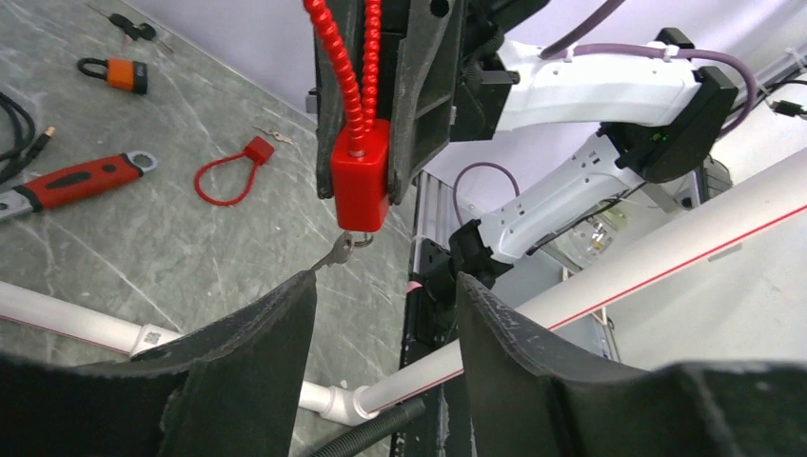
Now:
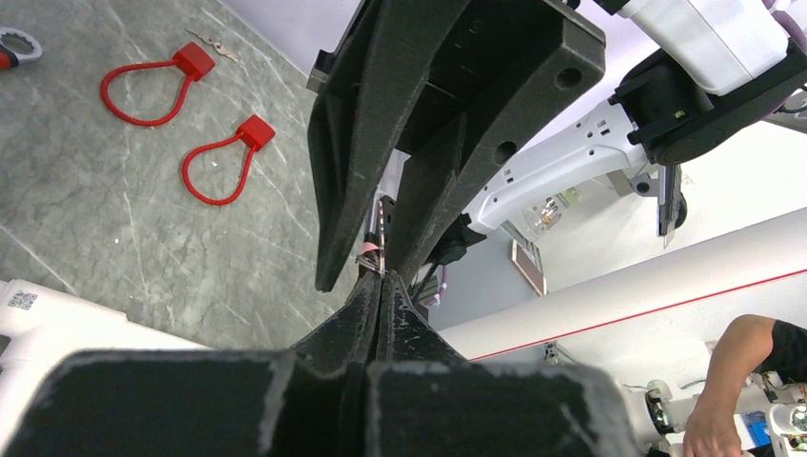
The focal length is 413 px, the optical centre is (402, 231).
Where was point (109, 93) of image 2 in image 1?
[200, 185]
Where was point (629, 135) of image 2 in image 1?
[616, 161]
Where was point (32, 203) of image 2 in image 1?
[154, 270]
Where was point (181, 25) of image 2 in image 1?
[248, 124]
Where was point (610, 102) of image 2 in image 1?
[597, 134]
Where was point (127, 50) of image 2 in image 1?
[212, 151]
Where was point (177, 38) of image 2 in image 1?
[246, 135]
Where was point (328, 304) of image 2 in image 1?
[378, 336]
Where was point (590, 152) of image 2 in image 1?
[586, 180]
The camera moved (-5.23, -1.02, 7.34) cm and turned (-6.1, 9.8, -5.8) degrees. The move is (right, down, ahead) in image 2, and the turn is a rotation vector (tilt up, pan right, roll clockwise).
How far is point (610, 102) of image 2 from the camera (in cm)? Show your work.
Match in image 1: (597, 134)
Lens distortion: small
With the camera's turn undone = (597, 134) rotated by (6.1, -9.8, 5.8) degrees = (531, 110)
Parallax in x = 531 - 610 = -79 px
Pixels from centre = 531 - 402 = 129 px
Depth = (focal length * move right - pixels from centre * move ahead) / parallax = (413 * (-5.23) - 129 * 7.34) / (-79) = (-2159.99 - 946.86) / (-79) = -3106.85 / (-79) = 39.3 cm
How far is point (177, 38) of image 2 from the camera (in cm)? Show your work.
Match in image 1: (246, 135)
Lens distortion: small
With the camera's turn undone = (246, 135) rotated by (6.1, -9.8, 5.8) degrees = (166, 56)
Parallax in y = 56 - 38 = 18 px
Pixels from centre = 56 - 231 = -175 px
Depth = (focal length * move down - pixels from centre * move ahead) / parallax = (413 * (-1.02) - (-175) * 7.34) / 18 = (-421.26 - (-1284.5)) / 18 = 863.24 / 18 = 48.0 cm
